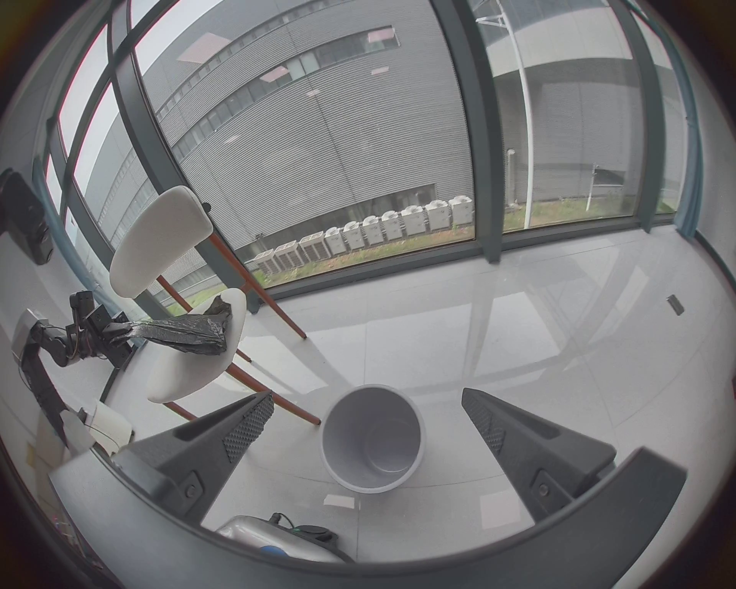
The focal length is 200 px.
Estimate how far from the lens point (521, 173) is.
Answer: About 71.0 cm.
Estimate how far from the lens point (348, 201) is.
Answer: About 89.5 cm.
Estimate how far from the lens point (530, 357) is.
Answer: About 50.9 cm.
Estimate how far from the lens point (265, 179) is.
Answer: About 84.7 cm.
Estimate how far from the lens point (429, 335) is.
Answer: About 70.4 cm.
